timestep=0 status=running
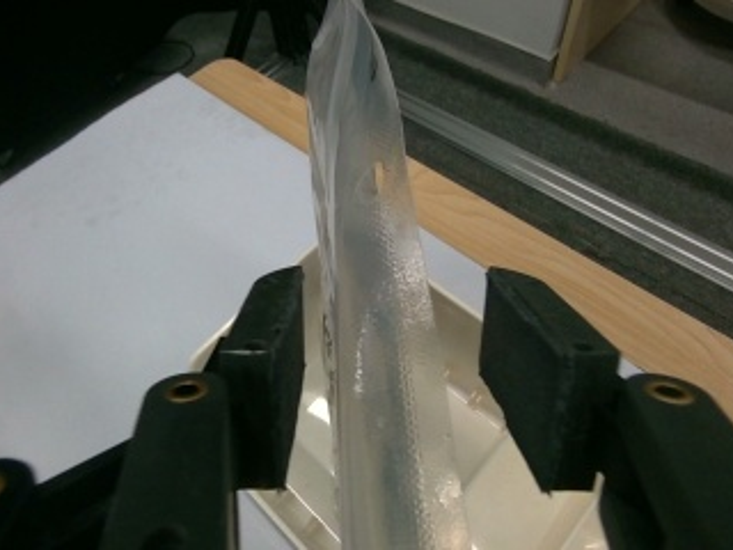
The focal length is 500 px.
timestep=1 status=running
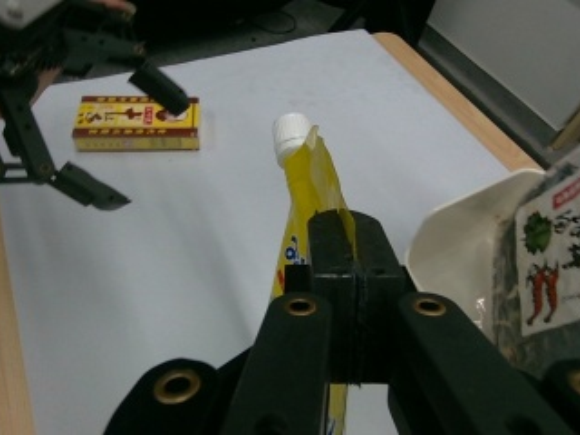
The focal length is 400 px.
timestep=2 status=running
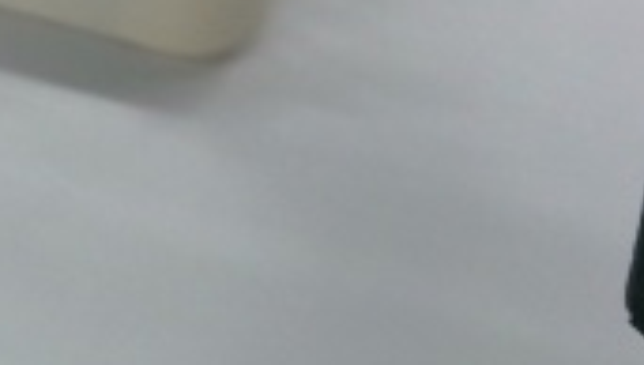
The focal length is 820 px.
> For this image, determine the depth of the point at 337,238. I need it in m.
0.201 m
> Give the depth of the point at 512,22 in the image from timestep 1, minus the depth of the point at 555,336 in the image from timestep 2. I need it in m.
1.127 m
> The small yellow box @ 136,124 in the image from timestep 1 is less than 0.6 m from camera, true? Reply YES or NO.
YES
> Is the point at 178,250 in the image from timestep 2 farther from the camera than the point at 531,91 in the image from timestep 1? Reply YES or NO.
NO
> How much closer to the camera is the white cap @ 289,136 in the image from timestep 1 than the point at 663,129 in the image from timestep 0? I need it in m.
1.061 m
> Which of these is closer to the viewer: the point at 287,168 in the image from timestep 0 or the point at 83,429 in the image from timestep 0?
the point at 83,429 in the image from timestep 0
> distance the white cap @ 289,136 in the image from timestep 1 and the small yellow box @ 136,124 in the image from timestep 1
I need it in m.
0.273 m
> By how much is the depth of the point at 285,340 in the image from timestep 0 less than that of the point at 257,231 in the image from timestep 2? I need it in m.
0.119 m
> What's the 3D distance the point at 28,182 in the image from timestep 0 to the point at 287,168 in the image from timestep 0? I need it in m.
0.260 m
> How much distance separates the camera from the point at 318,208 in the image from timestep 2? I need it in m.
0.204 m
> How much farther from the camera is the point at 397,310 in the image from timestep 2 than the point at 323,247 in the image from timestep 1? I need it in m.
0.102 m
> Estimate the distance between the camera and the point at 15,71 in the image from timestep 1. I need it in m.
0.211 m
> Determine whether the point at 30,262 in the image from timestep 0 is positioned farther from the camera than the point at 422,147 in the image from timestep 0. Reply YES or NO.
NO
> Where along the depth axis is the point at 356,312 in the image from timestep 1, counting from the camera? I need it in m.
0.080 m
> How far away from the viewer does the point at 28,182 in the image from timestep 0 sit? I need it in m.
0.476 m
